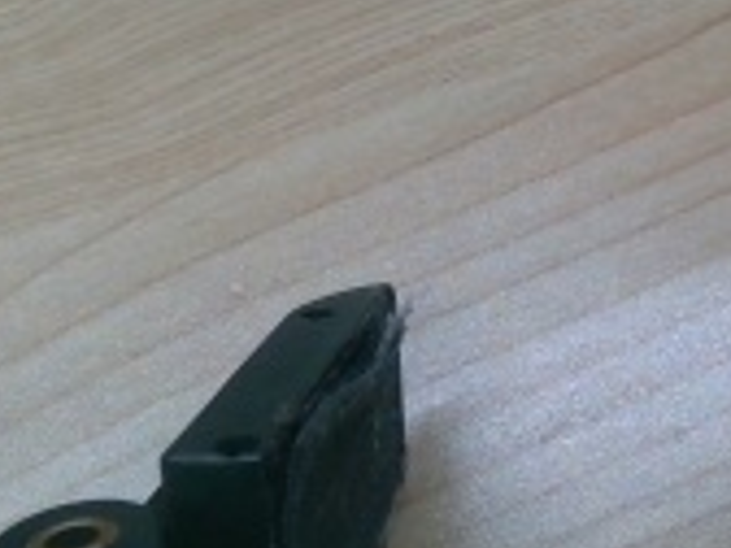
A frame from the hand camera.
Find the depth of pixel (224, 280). about 128 mm
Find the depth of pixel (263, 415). about 72 mm
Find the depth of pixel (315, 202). about 132 mm
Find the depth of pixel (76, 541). about 70 mm
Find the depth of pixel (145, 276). about 131 mm
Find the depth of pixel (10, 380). about 126 mm
